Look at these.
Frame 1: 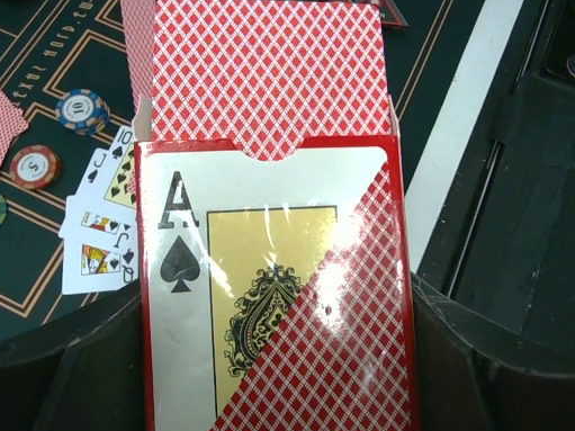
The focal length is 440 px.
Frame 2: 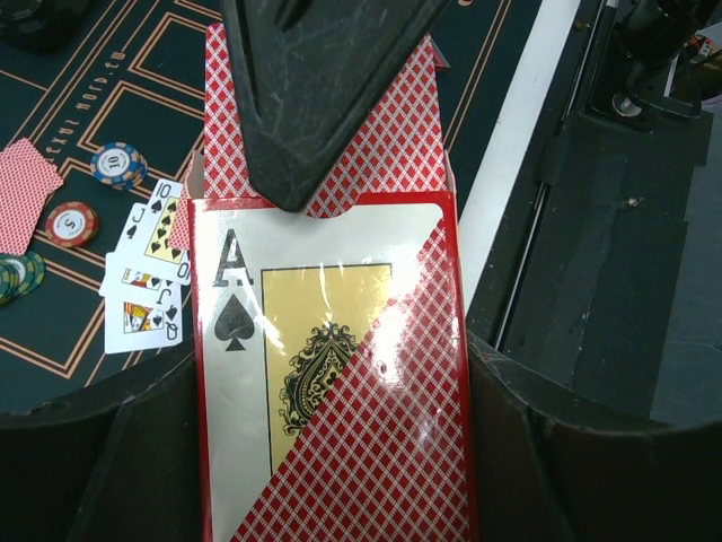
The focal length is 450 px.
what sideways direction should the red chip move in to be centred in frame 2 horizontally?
Right
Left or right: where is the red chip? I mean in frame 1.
Left
